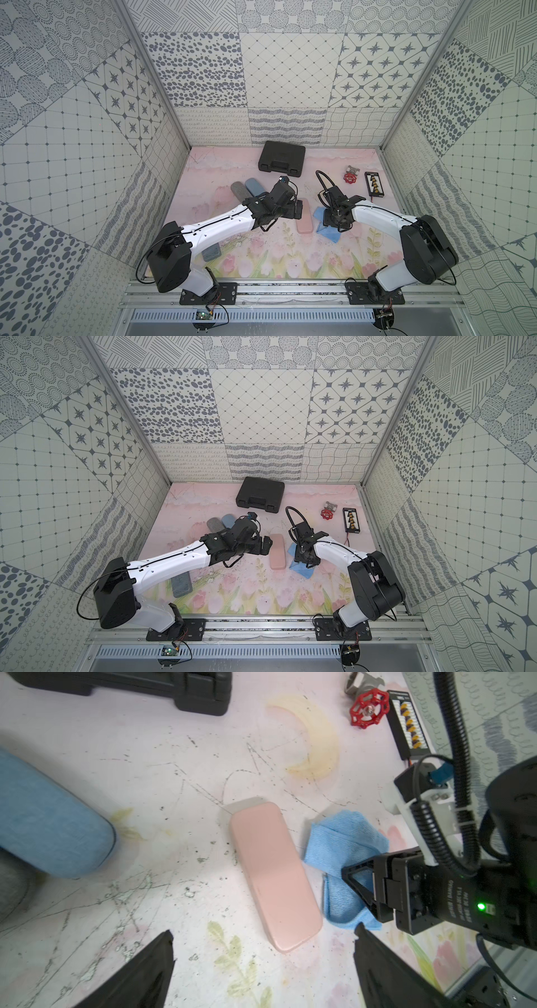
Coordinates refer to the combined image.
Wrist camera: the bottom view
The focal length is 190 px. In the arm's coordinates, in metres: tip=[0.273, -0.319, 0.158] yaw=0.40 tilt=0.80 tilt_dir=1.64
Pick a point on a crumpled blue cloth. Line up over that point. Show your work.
Crumpled blue cloth: pixel (345, 844)
Spot straight below the gripper: (228, 913)
Offset right in the image ~ 0.166 m
Offset up in the image ~ 0.089 m
Image right, in the arm's axes = (cos(yaw), sin(yaw)) = (cos(0.40), sin(0.40)) = (0.921, 0.389)
Image up, in the arm's axes = (-sin(yaw), cos(yaw)) = (-0.389, 0.921)
Move = offset right * image right + offset up * image up = 0.166 * (0.921, 0.389) + 0.089 * (-0.389, 0.921) = (0.118, 0.147) m
Goal = tip + move = (0.273, -0.319) + (0.118, 0.147) = (0.391, -0.172) m
Length of the move = sqrt(0.118**2 + 0.147**2) = 0.189 m
Lined up already (within 0.02 m)? 0.189 >= 0.02, so no
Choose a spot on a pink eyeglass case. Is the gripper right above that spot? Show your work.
Pink eyeglass case: pixel (276, 876)
Spot straight below the gripper: (228, 913)
Offset right in the image ~ 0.051 m
Offset up in the image ~ 0.040 m
Image right, in the arm's axes = (cos(yaw), sin(yaw)) = (cos(0.40), sin(0.40)) = (0.921, 0.389)
Image up, in the arm's axes = (-sin(yaw), cos(yaw)) = (-0.389, 0.921)
Move = offset right * image right + offset up * image up = 0.051 * (0.921, 0.389) + 0.040 * (-0.389, 0.921) = (0.031, 0.057) m
Goal = tip + move = (0.273, -0.319) + (0.031, 0.057) = (0.304, -0.262) m
Length of the move = sqrt(0.031**2 + 0.057**2) = 0.065 m
Lined up (within 0.02 m)? 0.065 >= 0.02, so no
